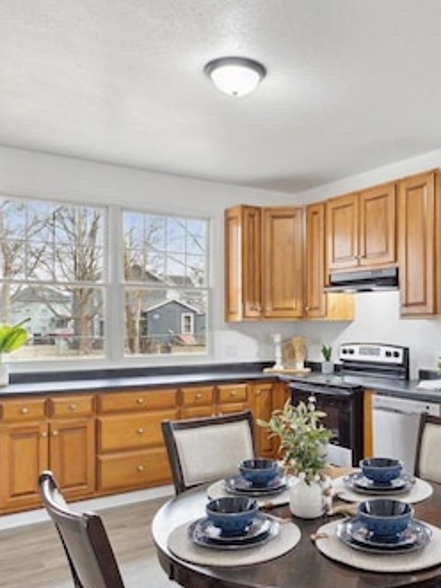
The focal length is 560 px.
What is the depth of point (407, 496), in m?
2.010
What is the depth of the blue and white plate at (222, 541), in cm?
158.4
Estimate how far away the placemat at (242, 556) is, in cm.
152.0
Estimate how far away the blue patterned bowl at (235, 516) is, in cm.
161.4
